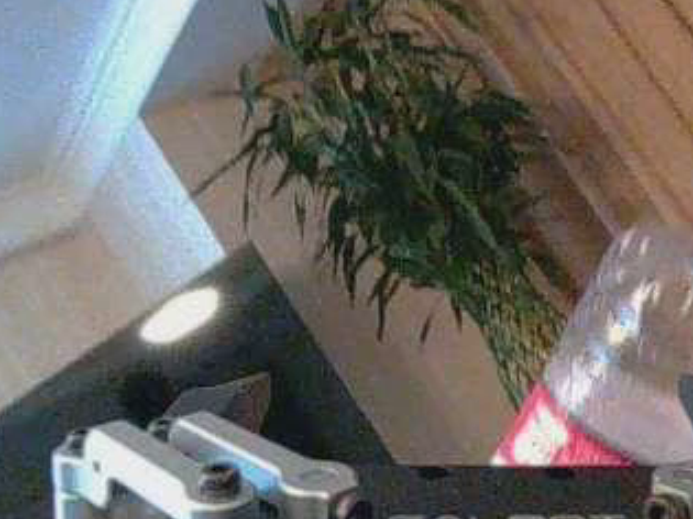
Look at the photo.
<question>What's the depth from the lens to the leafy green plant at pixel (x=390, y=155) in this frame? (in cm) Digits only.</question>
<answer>223.9</answer>
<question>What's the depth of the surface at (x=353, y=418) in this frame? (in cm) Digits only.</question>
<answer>258.1</answer>
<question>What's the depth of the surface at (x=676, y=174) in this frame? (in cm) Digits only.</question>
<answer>247.7</answer>
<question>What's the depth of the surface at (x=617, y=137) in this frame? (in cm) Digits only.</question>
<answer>256.7</answer>
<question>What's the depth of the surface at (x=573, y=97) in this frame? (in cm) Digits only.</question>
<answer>262.4</answer>
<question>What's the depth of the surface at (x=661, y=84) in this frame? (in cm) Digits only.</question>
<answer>239.8</answer>
